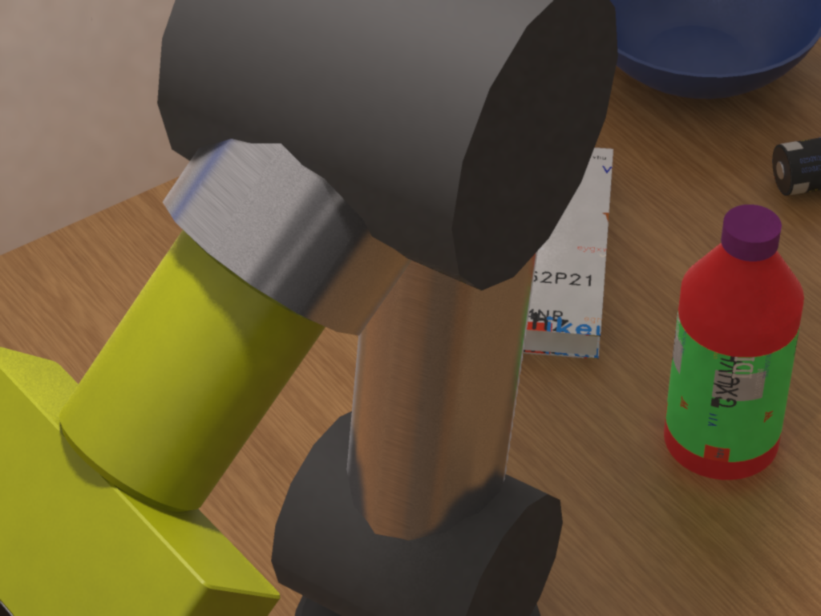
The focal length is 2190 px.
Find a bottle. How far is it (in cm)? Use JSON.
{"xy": [734, 350], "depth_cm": 115.1}
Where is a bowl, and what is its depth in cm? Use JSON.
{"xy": [713, 42], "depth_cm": 150.6}
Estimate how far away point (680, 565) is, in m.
1.176
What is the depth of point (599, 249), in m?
1.329
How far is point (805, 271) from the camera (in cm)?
134.5
